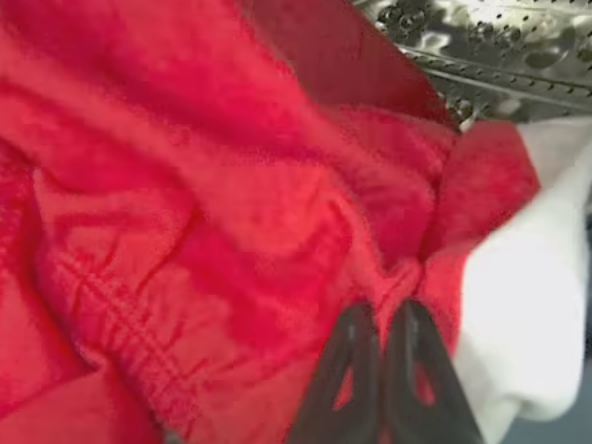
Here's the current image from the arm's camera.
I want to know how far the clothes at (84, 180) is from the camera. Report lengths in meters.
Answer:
0.11 metres
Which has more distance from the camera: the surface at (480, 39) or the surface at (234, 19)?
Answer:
the surface at (480, 39)
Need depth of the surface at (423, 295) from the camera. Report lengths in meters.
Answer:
0.10 metres
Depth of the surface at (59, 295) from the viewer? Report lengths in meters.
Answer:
0.11 metres
